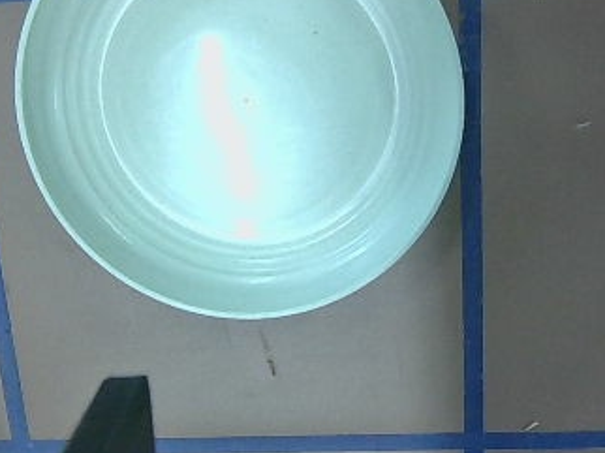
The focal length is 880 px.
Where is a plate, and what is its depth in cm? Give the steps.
Position in the image: (243, 104)
Endpoints: (15, 94), (463, 94)
Size in pixels = 463 - 15 = 448 px
Actual size: about 19.4 cm
Distance from the camera = focal length * actual size / size in pixels = 880 * 19.4 / 448 = 38.1 cm
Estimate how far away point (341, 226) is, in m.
0.41
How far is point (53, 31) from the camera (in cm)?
38.2
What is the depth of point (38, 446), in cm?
46.3
